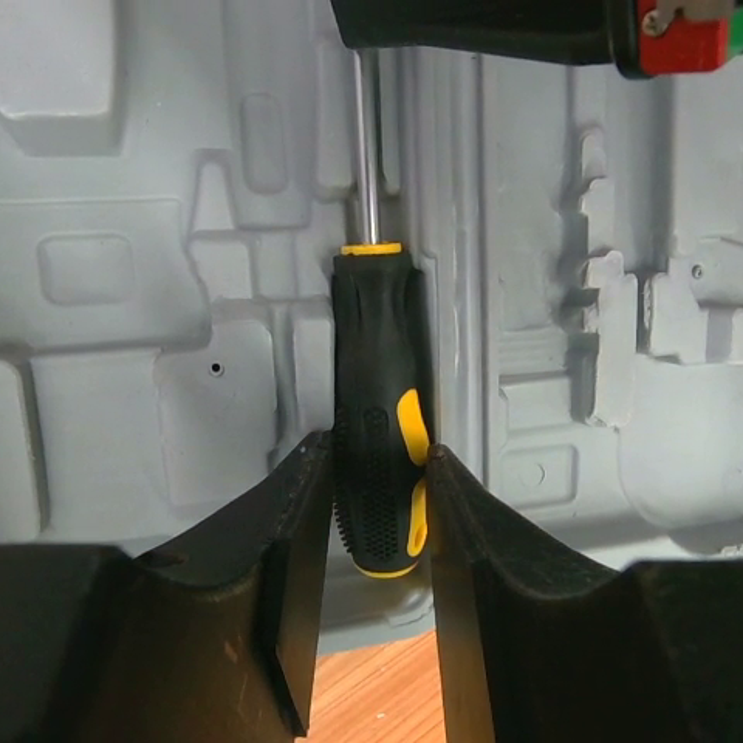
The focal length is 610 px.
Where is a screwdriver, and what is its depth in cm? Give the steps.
Pixel: (376, 285)
Edge pixels: (335, 314), (423, 313)
Size in the image = √((423 − 335)² + (314 − 313)²) = 88 px
True size ≈ 2.1 cm
Distance from the camera = focal length × true size ÷ size in the image = 610 × 2.1 ÷ 88 = 14.6 cm
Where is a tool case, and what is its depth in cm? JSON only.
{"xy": [115, 181], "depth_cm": 13.9}
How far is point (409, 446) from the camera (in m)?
0.143
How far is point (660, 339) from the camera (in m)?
0.170
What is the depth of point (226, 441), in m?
0.147
